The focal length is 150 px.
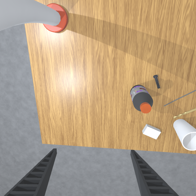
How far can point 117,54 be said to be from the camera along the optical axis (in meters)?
0.558

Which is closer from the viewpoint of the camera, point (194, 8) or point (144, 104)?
point (144, 104)

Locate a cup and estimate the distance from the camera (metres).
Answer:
[191,138], 0.563 metres

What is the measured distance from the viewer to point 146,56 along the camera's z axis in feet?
1.806

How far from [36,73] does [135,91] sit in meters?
0.394

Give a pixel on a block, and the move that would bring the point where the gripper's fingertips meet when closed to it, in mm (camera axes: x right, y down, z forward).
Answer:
(151, 131), offset (217, 77, 455)

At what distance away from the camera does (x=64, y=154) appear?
1.592 m

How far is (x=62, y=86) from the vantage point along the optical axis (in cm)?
62.0

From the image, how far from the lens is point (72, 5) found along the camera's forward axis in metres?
0.522

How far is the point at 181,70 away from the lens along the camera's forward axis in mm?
553

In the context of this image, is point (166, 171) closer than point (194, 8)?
No

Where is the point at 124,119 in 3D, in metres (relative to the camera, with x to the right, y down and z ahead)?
(0.107, 0.087, 0.638)

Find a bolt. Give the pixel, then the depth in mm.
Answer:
(156, 81), 562 mm

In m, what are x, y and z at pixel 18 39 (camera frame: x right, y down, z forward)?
(-0.660, -0.489, 1.261)

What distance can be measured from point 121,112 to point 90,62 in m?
0.234

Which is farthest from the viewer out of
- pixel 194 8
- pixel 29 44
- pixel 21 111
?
pixel 21 111

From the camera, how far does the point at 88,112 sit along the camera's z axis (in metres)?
0.646

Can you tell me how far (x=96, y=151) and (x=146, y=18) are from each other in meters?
1.306

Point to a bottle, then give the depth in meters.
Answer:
(141, 99), 0.468 meters

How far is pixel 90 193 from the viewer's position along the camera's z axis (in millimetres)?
1727

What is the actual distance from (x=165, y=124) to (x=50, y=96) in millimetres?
484
